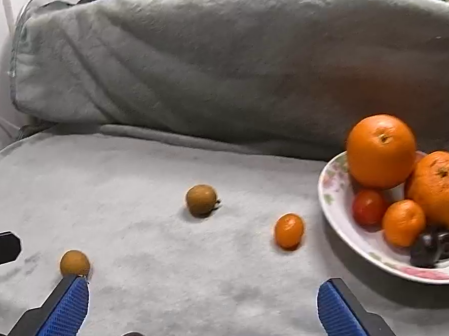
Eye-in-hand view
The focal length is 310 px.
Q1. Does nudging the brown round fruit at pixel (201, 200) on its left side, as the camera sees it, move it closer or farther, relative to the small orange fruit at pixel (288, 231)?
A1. closer

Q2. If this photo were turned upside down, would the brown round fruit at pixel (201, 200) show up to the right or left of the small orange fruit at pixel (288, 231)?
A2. right

